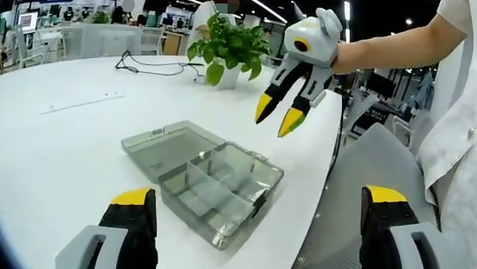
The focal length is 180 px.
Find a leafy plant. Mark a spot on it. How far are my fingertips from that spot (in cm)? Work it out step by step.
Where the fingertips would meet: pixel (261, 195), depth ≈ 11.6 cm
Leafy plant: pixel (228, 45), depth ≈ 67.8 cm
Forward = object depth - fingertip depth = 67.8 - 11.6 = 56.2 cm
Right of the fingertips ≈ -11.2 cm
Down from the fingertips ≈ -31.1 cm
Straight-line distance = √(forward² + right² + down²) = √(56.2² + (-11.2)² + (-31.1)²) = 65.2 cm
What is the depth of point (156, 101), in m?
0.485
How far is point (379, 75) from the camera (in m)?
2.789
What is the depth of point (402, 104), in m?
2.417
